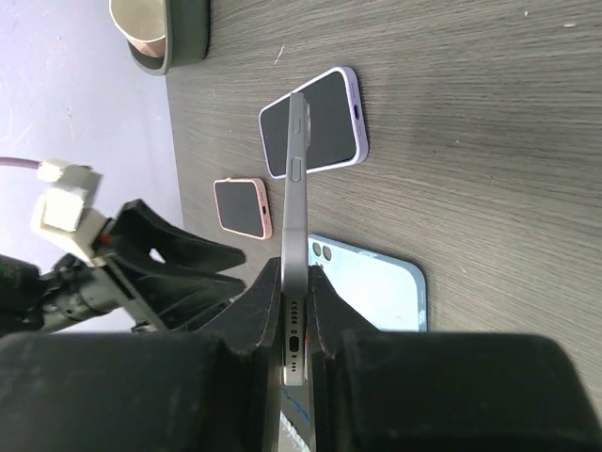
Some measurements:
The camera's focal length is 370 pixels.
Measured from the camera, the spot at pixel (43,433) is three centimetres away.
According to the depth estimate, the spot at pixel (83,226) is thirty centimetres from the camera.
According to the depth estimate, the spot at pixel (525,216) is twenty centimetres from the camera.
